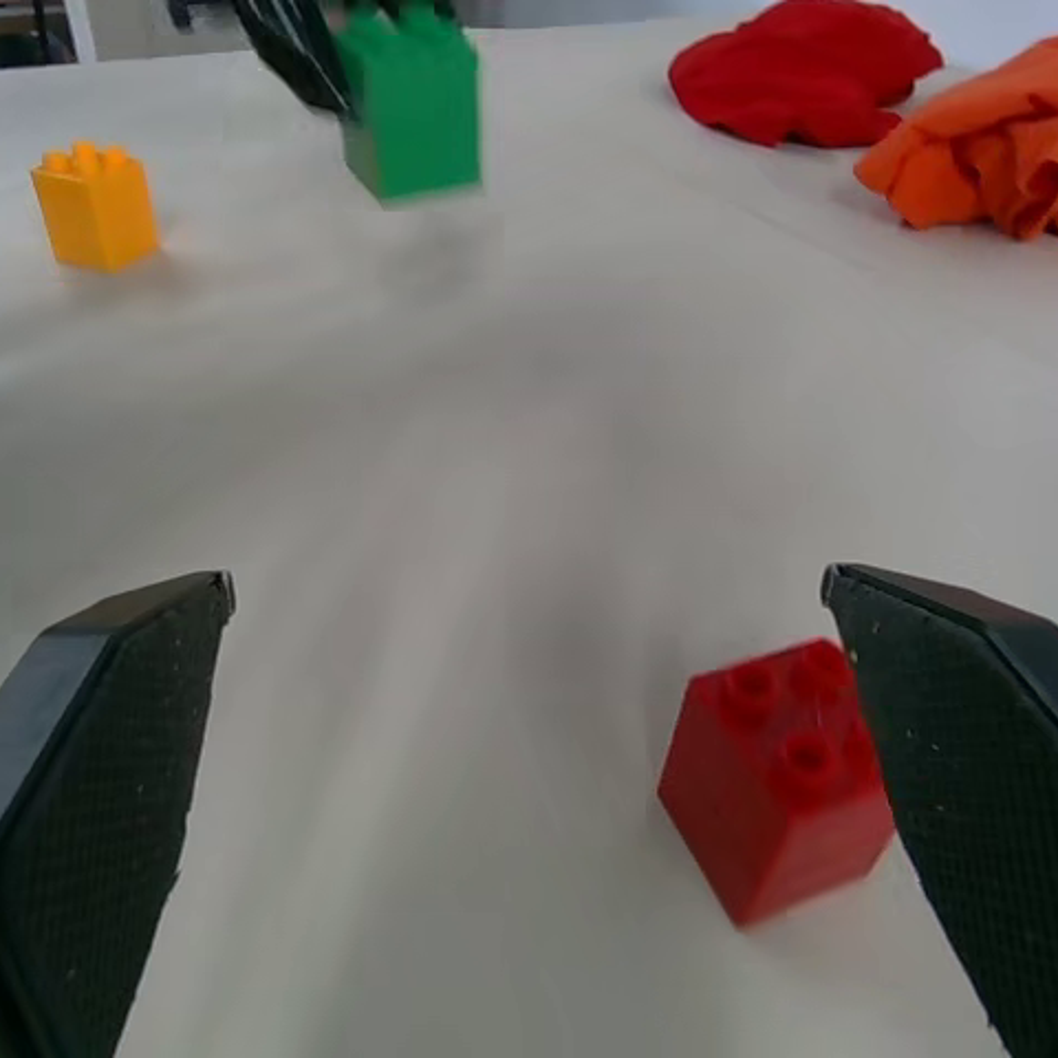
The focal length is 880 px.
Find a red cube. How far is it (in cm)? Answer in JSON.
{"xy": [774, 776], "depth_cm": 13.9}
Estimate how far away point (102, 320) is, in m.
0.332
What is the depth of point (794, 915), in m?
0.157
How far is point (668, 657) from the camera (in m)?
0.205
